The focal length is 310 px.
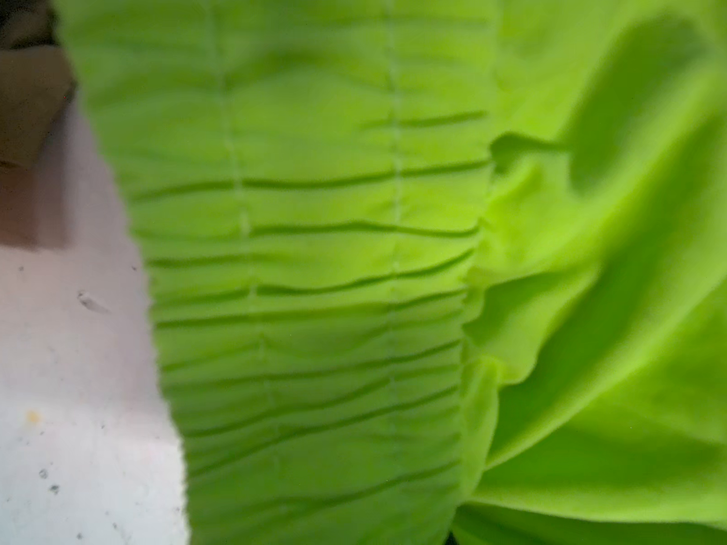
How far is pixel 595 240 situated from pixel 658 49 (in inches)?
1.63

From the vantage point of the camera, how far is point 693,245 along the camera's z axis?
8.1cm

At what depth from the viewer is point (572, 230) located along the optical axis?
81 mm

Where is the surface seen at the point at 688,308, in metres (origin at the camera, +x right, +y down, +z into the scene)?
(0.089, 0.009, 0.085)

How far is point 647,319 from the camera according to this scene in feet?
0.28

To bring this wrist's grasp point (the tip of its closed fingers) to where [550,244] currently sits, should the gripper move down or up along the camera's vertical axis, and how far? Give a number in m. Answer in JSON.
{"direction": "up", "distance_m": 0.064}

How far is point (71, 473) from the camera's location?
0.327ft

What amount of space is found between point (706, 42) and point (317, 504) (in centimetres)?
13.5

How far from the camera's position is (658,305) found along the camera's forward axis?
0.273ft

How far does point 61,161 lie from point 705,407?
0.20 meters

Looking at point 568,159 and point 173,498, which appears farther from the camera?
point 173,498

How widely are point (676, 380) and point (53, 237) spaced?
19.2 cm

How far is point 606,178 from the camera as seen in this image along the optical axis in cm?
7.8

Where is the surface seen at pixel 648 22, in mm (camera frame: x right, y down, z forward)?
(65, -54, 76)

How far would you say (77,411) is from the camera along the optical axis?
3.83 inches

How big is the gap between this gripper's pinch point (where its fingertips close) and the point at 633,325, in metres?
0.09

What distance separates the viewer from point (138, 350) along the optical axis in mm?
96

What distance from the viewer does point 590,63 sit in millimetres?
76

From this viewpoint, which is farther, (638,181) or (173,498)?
(173,498)

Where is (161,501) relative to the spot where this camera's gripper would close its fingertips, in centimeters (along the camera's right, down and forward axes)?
(-6.9, 1.9, 1.2)

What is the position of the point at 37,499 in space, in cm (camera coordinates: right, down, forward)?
(-11.7, 7.6, 10.0)

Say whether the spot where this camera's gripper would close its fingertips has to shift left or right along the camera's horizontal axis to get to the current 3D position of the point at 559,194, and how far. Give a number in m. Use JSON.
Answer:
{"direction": "right", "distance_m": 0.052}

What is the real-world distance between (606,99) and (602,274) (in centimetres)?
4.1

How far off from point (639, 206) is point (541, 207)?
0.03m
